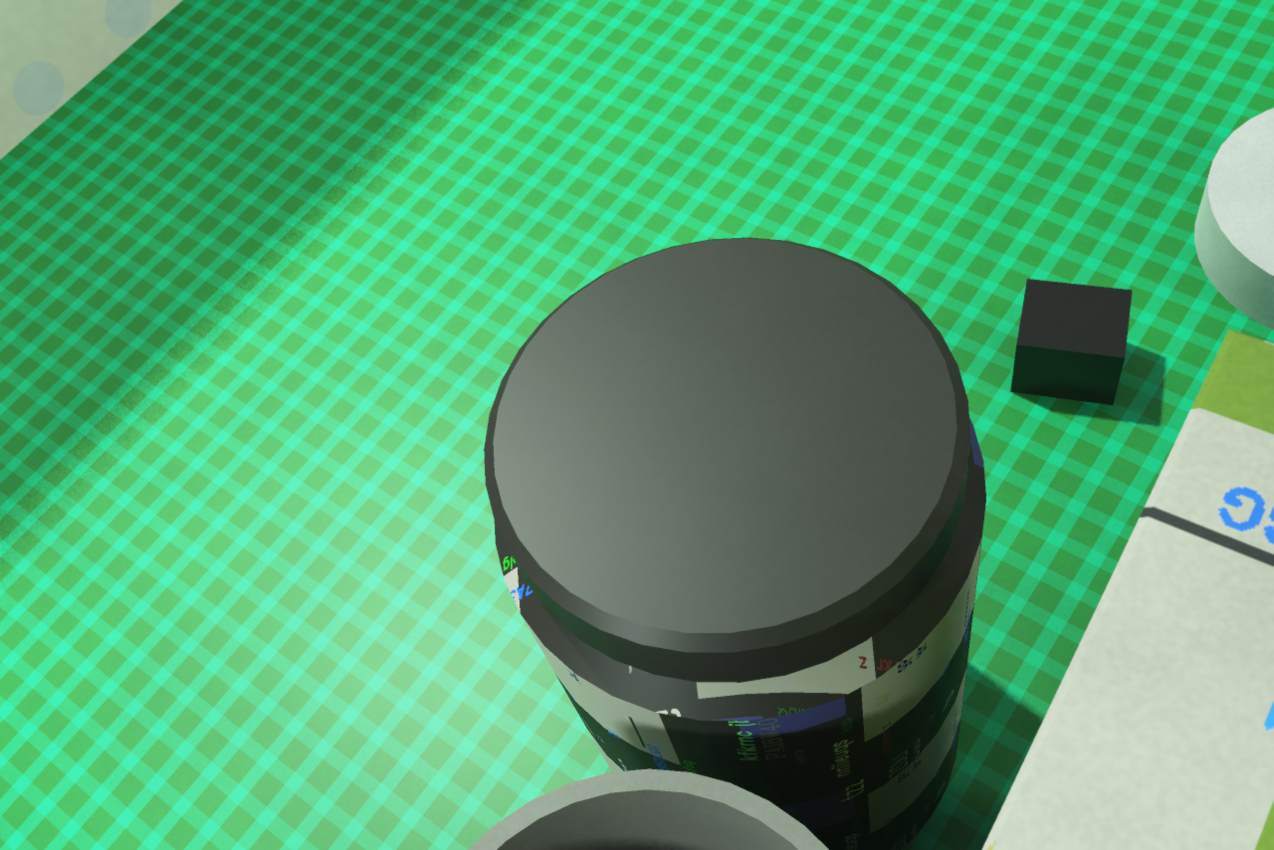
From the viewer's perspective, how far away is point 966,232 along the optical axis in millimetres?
373

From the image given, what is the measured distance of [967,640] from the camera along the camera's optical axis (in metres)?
0.229

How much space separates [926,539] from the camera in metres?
0.180

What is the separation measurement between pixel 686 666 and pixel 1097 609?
7.3 centimetres

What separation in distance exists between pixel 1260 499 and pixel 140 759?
0.285 meters

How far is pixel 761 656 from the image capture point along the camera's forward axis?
17.9cm

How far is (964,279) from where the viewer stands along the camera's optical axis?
36.5cm

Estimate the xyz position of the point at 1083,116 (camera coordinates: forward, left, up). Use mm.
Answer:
(389, -133, 92)

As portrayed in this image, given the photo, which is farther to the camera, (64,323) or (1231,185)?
(64,323)

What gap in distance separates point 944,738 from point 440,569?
5.78 inches

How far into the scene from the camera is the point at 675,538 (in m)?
0.186

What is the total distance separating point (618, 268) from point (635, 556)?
0.053 metres

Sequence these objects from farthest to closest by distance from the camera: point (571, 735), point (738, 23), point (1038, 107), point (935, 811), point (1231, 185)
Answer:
1. point (738, 23)
2. point (1038, 107)
3. point (1231, 185)
4. point (571, 735)
5. point (935, 811)

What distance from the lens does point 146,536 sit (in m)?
0.364

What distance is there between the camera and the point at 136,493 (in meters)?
0.373

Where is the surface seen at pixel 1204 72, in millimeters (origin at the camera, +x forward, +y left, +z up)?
(391, -169, 105)

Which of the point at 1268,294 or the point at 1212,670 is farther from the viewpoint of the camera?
the point at 1268,294
